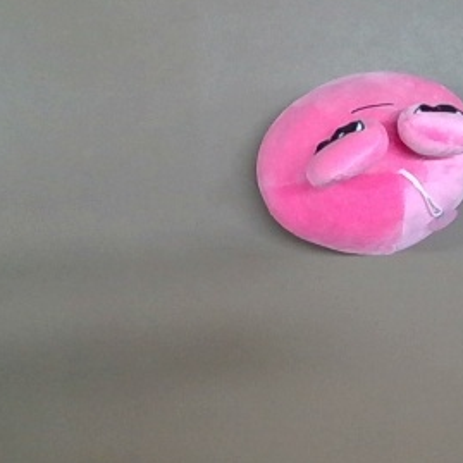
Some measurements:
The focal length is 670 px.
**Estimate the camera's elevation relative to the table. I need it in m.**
0.645

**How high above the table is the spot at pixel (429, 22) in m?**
0.000

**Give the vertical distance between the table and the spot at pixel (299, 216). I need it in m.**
0.084

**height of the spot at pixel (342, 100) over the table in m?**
0.074

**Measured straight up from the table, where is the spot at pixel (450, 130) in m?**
0.162

